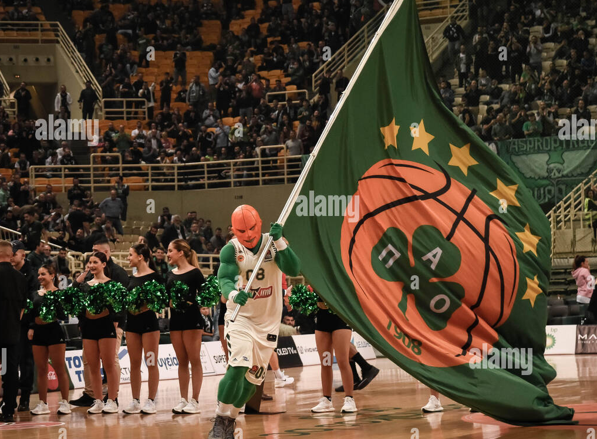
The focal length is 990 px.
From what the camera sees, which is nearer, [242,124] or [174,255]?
[174,255]

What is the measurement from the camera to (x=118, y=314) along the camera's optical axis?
37.7 ft

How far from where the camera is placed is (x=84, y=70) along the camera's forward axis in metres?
31.7

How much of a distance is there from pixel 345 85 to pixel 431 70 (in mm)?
18481

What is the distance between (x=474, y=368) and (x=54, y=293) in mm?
5249

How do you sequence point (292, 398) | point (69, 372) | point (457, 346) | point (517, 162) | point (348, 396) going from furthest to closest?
1. point (517, 162)
2. point (69, 372)
3. point (292, 398)
4. point (348, 396)
5. point (457, 346)

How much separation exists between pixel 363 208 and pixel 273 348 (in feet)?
5.27

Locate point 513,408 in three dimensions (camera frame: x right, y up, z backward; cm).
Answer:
(184, -162, -841)

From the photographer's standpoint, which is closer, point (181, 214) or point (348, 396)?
point (348, 396)

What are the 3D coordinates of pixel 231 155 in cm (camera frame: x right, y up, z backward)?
(-191, 182, -2846)

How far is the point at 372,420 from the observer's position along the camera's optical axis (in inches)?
395

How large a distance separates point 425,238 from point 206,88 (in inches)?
922

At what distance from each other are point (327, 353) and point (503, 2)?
20.8 meters

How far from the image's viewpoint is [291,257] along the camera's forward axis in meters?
8.49

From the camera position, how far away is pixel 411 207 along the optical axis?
9.36 metres

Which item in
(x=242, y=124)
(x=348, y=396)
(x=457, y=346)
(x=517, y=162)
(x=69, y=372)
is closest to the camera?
(x=457, y=346)

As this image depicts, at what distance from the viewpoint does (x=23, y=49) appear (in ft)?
107

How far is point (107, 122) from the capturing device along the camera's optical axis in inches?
1196

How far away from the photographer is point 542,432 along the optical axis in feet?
27.5

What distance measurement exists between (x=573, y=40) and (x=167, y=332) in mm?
14255

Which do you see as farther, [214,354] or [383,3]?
[383,3]

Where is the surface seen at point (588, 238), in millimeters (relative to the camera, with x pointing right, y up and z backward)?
(6563, -431, -22235)

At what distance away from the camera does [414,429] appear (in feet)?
30.1
